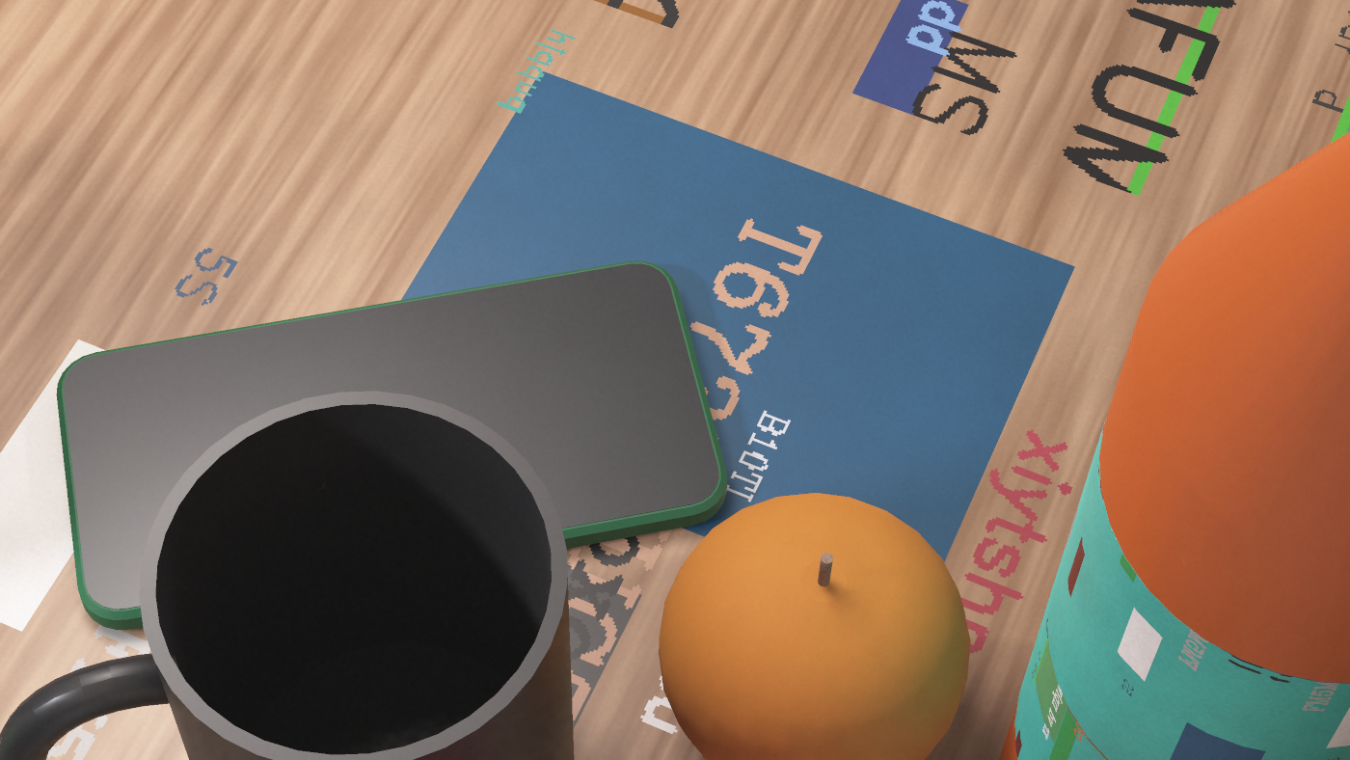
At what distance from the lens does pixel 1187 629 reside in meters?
0.43

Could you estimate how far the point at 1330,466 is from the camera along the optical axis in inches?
15.03

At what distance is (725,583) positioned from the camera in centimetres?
53.3

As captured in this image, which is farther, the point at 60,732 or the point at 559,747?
the point at 559,747

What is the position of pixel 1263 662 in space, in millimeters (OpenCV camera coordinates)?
(97, 46, 421)

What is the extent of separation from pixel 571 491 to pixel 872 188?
0.399ft

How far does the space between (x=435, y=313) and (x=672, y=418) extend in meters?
0.07

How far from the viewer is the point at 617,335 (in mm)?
623

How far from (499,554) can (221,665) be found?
65 mm

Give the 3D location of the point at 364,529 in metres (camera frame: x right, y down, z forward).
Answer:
(-0.065, 0.032, 0.537)

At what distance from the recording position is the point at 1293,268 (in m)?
0.38

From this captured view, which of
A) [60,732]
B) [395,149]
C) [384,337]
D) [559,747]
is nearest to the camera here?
[60,732]

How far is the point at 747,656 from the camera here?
52.5 centimetres

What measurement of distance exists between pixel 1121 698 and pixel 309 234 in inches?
10.70

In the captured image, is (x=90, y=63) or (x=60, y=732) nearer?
(x=60, y=732)

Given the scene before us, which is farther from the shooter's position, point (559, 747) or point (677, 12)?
point (677, 12)

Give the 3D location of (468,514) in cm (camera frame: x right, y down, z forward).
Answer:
(-4.2, 2.7, 52.2)

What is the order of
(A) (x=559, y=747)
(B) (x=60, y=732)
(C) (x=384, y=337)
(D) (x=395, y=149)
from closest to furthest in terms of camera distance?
(B) (x=60, y=732), (A) (x=559, y=747), (C) (x=384, y=337), (D) (x=395, y=149)

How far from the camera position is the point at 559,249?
64.7 centimetres

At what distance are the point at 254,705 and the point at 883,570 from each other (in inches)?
5.71

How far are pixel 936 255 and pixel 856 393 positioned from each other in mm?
47

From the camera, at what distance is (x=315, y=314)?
0.63 metres

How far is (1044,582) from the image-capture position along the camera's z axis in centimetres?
59.9
